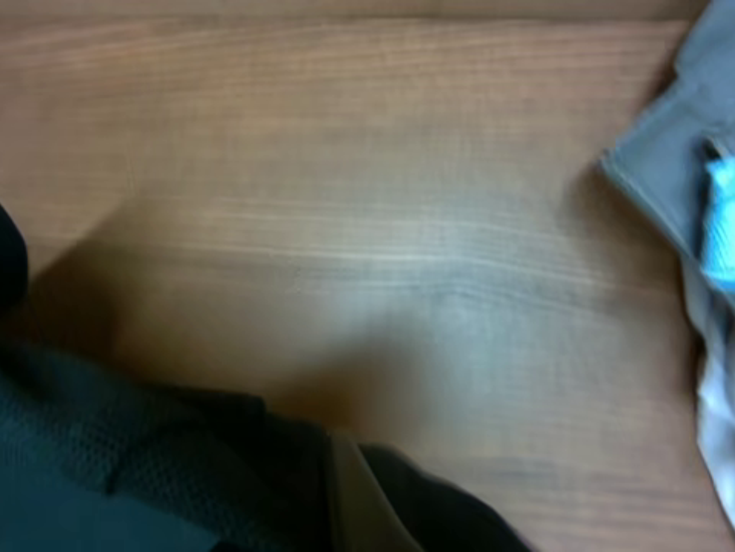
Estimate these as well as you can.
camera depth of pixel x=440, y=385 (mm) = 278
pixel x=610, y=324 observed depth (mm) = 277
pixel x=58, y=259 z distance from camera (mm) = 309
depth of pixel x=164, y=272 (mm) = 302
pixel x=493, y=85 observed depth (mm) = 303
